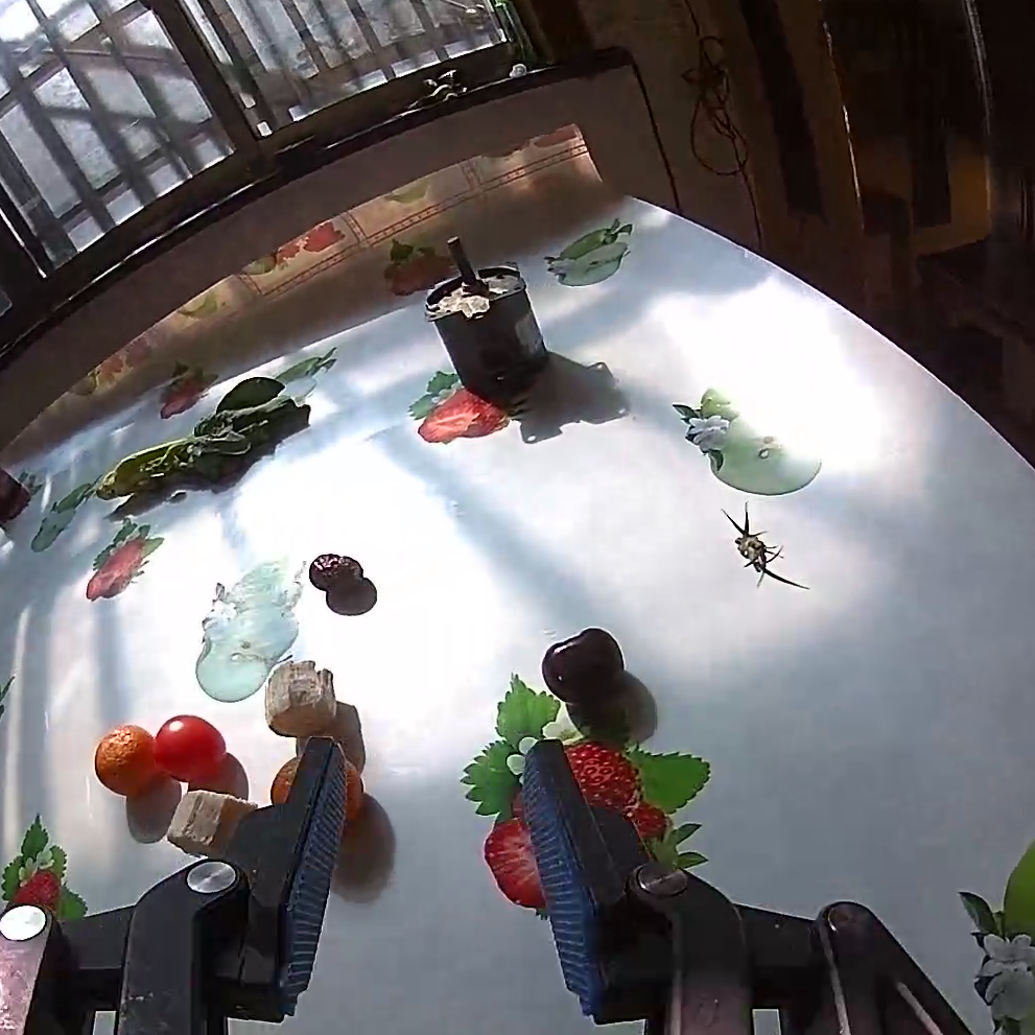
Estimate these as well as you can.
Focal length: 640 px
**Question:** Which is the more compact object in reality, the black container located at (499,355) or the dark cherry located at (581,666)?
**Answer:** dark cherry

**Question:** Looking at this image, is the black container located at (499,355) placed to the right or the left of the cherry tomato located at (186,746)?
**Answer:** right

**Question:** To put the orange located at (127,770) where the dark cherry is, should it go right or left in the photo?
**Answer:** right

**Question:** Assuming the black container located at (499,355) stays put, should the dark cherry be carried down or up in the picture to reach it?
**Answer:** up

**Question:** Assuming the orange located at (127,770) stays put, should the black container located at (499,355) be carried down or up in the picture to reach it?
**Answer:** down

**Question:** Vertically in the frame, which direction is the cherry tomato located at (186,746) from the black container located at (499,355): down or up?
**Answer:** down

